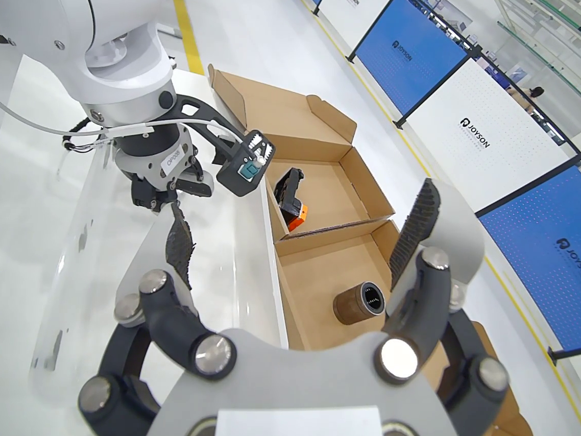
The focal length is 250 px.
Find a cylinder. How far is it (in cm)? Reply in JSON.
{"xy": [362, 302], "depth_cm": 36.1}
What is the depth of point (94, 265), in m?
0.27
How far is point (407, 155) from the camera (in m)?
2.65
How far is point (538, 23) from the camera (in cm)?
327.1
